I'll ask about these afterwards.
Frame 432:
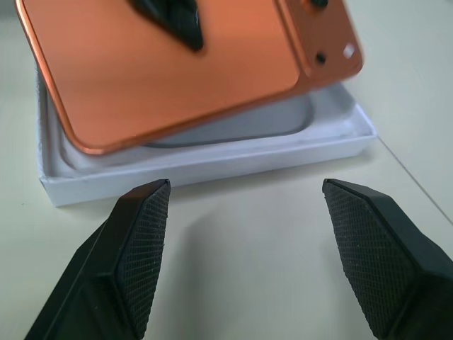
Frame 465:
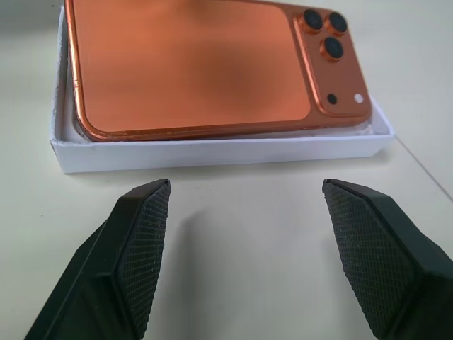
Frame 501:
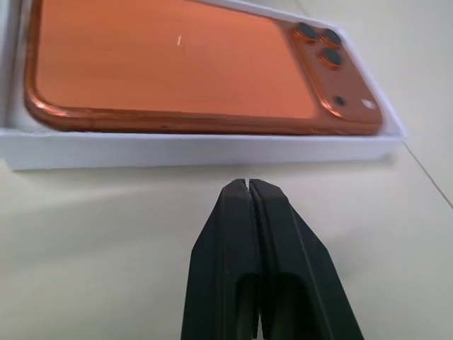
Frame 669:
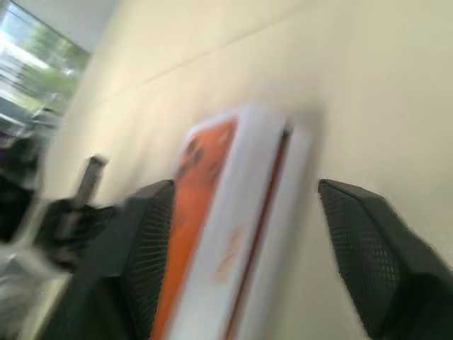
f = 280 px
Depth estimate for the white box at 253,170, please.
Its depth is about 15.8 centimetres.
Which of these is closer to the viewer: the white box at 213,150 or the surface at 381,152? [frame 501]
The white box at 213,150, I think.
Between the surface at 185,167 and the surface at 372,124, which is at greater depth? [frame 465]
That would be the surface at 372,124.
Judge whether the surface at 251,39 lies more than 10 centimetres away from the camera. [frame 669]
Yes.
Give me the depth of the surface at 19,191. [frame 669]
Estimated at 19.7 centimetres.
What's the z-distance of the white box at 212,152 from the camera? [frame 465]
13.1 centimetres from the camera.
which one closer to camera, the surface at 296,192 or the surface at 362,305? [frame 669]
The surface at 362,305 is closest.
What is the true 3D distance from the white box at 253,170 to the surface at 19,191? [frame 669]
I get 16.8 centimetres.
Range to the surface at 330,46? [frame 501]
18.0 centimetres or so.
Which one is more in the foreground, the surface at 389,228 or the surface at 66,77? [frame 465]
The surface at 389,228, it seems.
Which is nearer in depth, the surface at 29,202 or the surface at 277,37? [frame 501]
Pretty sure it's the surface at 29,202.
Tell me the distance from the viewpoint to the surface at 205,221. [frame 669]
Around 15.5 centimetres.
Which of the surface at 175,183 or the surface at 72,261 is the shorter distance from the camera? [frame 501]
The surface at 72,261, by the look of it.
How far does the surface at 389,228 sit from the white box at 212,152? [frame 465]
The distance is about 8.2 centimetres.
